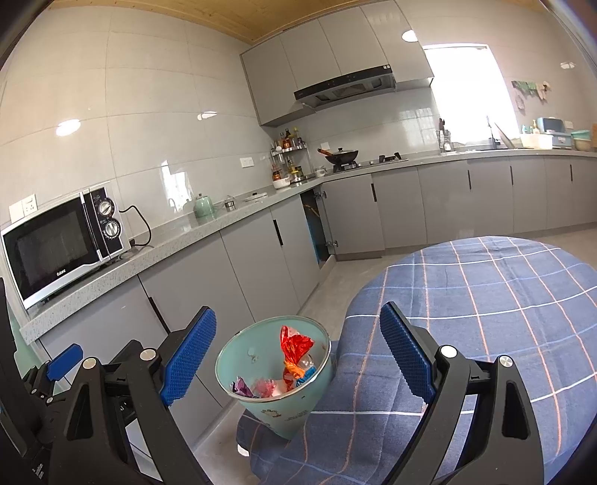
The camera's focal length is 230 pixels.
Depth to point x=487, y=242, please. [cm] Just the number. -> 44.8
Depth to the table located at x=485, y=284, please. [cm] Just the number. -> 33.3
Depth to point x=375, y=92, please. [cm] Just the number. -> 182.1
